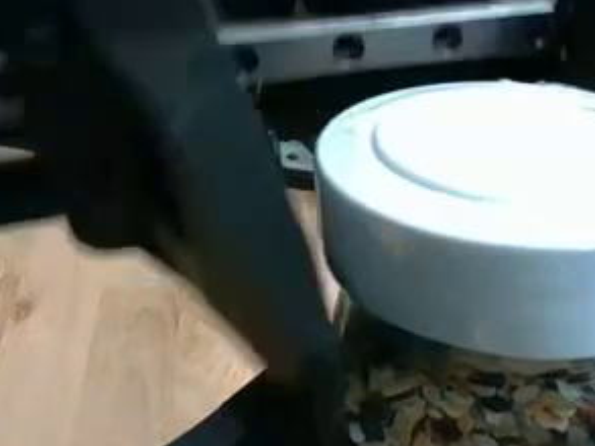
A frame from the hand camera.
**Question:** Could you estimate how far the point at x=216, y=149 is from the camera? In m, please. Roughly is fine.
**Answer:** About 0.08 metres.

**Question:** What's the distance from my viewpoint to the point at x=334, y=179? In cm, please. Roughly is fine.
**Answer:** About 7 centimetres.

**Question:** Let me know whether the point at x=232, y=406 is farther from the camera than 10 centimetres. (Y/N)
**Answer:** N.

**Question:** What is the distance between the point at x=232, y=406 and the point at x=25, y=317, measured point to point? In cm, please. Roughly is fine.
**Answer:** About 37 centimetres.

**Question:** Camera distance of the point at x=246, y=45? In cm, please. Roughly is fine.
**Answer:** About 12 centimetres.

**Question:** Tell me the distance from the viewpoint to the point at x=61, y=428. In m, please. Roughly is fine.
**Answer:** About 0.36 metres.

